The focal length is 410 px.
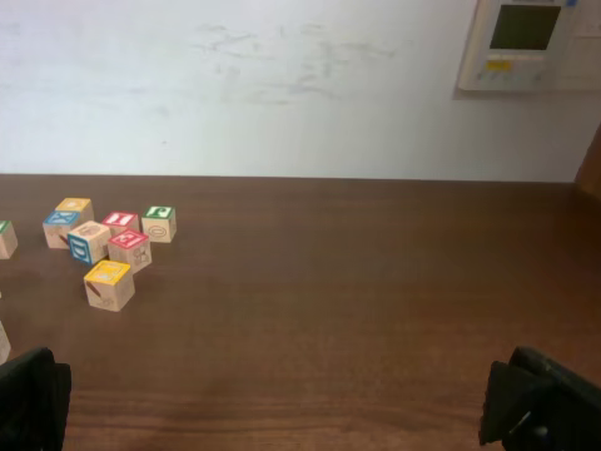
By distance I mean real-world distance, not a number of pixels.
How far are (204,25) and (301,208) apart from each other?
10.70 inches

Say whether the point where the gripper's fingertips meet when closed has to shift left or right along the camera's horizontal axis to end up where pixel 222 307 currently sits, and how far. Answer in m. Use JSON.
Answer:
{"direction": "left", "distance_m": 0.061}

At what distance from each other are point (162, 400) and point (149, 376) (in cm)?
2.4

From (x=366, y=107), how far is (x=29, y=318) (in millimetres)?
503

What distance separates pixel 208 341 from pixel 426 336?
0.608 ft

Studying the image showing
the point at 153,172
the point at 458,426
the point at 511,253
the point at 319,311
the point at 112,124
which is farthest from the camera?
the point at 153,172

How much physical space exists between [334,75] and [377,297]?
33.3 centimetres

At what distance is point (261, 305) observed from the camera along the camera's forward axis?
0.373m

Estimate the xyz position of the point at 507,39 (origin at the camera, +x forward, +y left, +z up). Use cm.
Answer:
(58.1, -28.0, 25.3)

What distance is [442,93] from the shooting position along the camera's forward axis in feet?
2.023

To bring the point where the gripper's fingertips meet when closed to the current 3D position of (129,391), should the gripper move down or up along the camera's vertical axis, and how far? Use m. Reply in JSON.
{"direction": "down", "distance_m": 0.083}

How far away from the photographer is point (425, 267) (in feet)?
1.497

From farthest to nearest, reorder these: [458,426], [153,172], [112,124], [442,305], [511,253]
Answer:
[153,172], [112,124], [511,253], [442,305], [458,426]

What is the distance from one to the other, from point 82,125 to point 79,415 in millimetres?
436

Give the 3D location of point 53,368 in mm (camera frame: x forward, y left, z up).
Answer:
(82, 53, -31)

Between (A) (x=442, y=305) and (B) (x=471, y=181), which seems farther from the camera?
(B) (x=471, y=181)

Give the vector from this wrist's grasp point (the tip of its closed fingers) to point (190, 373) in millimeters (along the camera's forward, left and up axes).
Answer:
(203, 72, -77)

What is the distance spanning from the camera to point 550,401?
0.079 metres

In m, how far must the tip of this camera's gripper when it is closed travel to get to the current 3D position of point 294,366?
0.233

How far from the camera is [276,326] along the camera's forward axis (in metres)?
0.352

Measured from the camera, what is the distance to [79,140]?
0.564 meters

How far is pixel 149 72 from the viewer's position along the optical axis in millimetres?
535

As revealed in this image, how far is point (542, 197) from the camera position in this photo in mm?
659

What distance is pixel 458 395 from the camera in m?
0.310

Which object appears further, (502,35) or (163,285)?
(502,35)

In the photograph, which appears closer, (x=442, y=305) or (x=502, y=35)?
(x=442, y=305)

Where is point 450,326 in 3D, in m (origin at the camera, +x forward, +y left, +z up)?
(0.376, -0.132, -0.090)
